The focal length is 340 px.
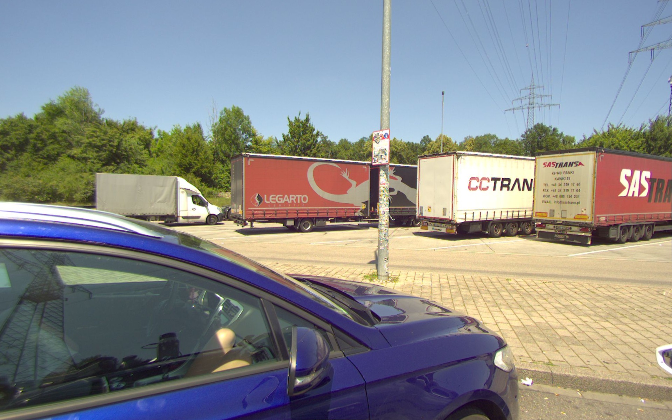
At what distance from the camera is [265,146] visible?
4285 cm

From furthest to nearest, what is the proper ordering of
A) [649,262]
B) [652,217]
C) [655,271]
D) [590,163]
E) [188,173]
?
[188,173], [652,217], [590,163], [649,262], [655,271]

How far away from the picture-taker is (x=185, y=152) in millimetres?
36952

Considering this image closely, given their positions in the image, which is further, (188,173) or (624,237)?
(188,173)

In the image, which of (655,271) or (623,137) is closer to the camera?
(655,271)

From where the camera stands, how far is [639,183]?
54.3 feet

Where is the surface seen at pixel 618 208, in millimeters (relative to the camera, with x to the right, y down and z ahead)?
(12652, -157, 15562)

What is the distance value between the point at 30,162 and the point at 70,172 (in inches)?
532

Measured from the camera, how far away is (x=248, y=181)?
1744cm

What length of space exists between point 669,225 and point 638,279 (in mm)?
18235

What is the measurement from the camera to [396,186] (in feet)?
73.1

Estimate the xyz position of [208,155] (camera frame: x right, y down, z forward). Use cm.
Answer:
(-1443, -606, 3806)

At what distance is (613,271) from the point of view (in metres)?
8.47

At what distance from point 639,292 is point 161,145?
1805 inches

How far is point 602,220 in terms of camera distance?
14952mm

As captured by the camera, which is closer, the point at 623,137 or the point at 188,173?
the point at 188,173

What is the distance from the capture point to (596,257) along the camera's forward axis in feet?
37.1

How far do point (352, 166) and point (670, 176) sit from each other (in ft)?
55.8

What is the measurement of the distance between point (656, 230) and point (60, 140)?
58310mm

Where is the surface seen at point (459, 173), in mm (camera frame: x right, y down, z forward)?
(5593, -1736, 15966)

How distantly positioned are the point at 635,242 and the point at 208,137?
142ft

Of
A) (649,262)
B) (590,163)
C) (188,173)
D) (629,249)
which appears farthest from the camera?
(188,173)

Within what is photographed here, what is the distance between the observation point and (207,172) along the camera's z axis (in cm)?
3795
